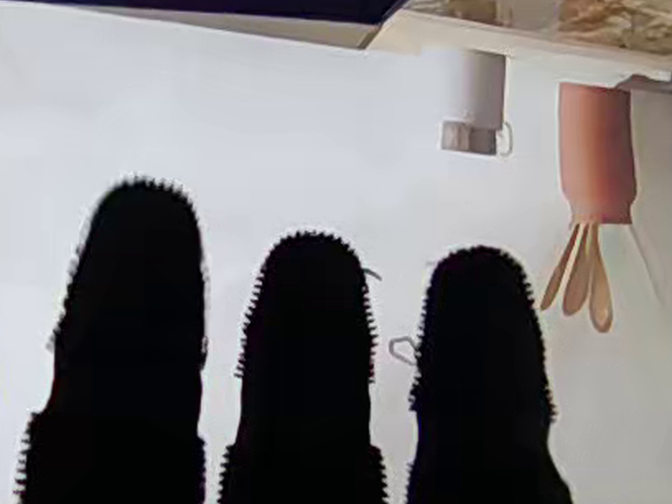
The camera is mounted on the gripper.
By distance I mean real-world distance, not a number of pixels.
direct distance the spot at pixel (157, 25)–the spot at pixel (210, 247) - 12.9 centimetres
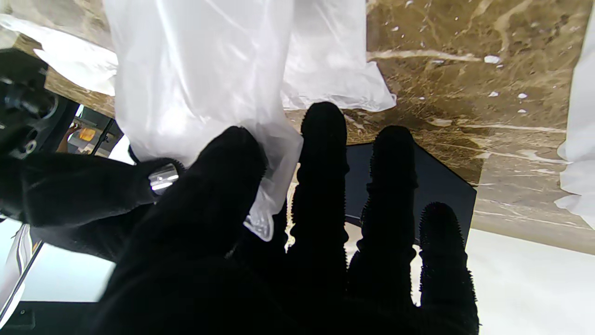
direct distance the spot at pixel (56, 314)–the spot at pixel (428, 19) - 348.0 centimetres
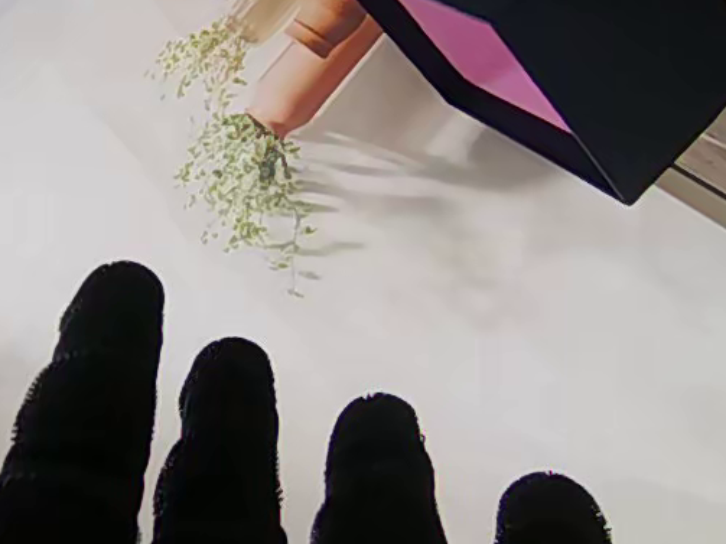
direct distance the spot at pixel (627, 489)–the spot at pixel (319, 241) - 30.2 centimetres
